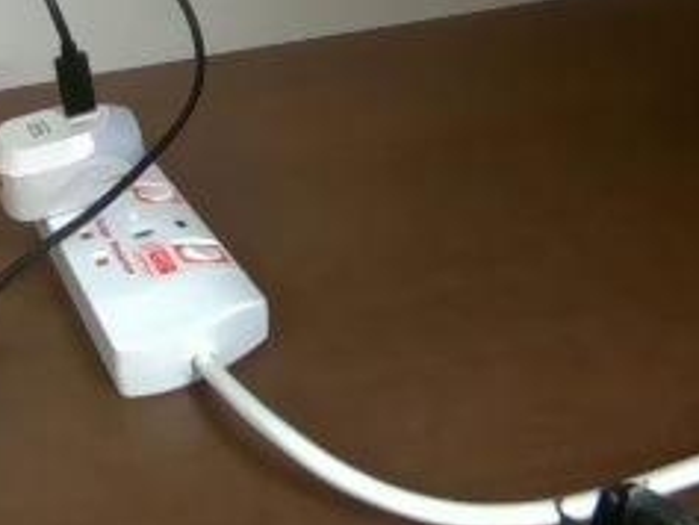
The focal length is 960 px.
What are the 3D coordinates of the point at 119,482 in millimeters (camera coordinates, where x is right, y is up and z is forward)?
(-79, -75, 327)

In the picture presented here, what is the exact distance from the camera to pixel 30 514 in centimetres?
31.2

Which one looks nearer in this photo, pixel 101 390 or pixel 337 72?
pixel 101 390

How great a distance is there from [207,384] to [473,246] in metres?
0.146

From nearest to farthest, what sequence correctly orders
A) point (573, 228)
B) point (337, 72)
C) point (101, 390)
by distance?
point (101, 390) → point (573, 228) → point (337, 72)

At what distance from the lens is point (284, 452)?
0.341m

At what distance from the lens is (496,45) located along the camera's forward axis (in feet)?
2.076

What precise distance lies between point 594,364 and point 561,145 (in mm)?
171

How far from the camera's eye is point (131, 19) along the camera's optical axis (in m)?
0.592

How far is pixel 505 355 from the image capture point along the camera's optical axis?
0.390 metres

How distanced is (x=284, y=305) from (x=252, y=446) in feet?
0.265

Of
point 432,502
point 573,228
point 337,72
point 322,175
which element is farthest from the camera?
point 337,72

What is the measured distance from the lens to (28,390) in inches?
14.12

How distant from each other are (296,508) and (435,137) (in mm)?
263

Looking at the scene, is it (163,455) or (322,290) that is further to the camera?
(322,290)

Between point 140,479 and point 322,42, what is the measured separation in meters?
0.386

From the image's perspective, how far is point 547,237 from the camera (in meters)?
0.456

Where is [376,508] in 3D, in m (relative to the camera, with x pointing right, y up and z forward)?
(0.006, -0.078, 0.325)

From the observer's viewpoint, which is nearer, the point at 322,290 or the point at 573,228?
the point at 322,290

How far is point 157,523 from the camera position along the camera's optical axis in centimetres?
31.4

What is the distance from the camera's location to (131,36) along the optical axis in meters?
0.598

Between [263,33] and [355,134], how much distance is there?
5.53 inches

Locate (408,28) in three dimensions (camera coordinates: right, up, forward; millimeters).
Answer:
(38, 158, 659)
